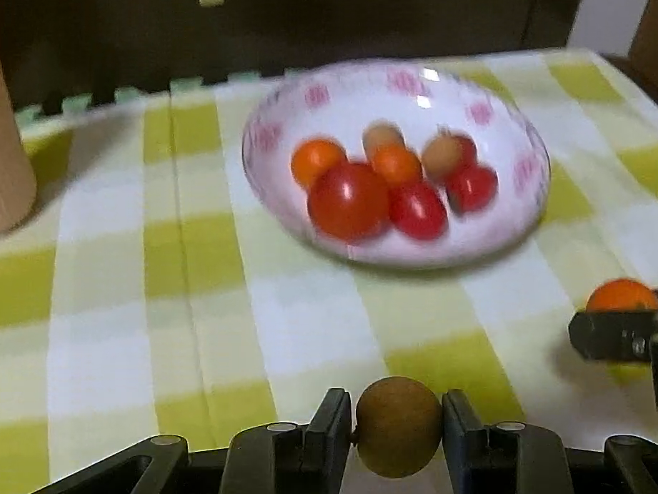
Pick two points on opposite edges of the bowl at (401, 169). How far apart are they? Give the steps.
Real span ~ 17.4 cm
Edge pixels: (242, 153), (550, 176)
Apparent span = sqrt((550 - 242)**2 + (176 - 153)**2) = 309 px
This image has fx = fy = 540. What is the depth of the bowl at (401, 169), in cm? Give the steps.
Distance = focal length * real span / apparent span = 540 * 17.4 / 309 = 30.4 cm
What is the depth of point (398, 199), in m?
0.275
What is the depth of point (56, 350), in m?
0.222
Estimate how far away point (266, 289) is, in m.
0.265
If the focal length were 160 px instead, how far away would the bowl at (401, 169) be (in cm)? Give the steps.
Distance = focal length * real span / apparent span = 160 * 17.4 / 309 = 9.0 cm
